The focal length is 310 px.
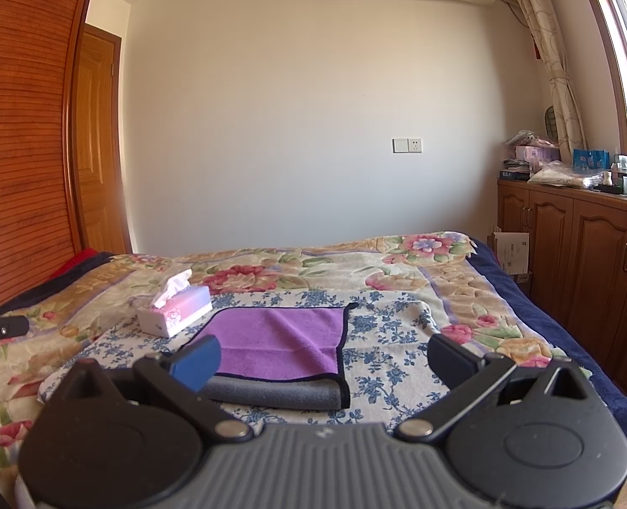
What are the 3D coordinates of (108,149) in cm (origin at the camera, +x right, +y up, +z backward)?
(-140.2, 72.1, -171.5)

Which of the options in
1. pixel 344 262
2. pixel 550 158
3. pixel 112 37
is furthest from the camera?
pixel 112 37

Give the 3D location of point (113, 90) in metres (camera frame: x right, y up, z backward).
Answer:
(-1.425, 1.173, -1.660)

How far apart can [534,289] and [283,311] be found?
1349mm

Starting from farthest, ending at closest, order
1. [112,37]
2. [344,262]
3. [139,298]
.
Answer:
[112,37]
[344,262]
[139,298]

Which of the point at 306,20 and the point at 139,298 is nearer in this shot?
the point at 139,298

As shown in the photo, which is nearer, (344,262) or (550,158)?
(344,262)

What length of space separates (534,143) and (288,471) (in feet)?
6.076

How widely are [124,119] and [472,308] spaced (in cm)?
235.4

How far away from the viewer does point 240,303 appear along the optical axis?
2.320 feet

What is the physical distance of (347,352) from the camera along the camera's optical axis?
45.4 cm

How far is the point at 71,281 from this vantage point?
826 mm

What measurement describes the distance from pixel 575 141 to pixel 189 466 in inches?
72.40

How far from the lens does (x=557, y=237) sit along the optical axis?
1069 mm

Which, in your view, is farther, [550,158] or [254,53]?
[254,53]

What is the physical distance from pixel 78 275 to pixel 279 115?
137.4 cm

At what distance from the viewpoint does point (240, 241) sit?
195.6 centimetres

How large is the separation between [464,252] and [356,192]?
957mm

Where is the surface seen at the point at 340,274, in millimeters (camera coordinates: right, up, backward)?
(75, -57, -888)

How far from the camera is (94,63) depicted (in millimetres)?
1427

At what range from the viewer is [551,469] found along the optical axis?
0.109 feet

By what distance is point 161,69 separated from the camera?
1.683 meters

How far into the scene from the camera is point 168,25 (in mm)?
1587
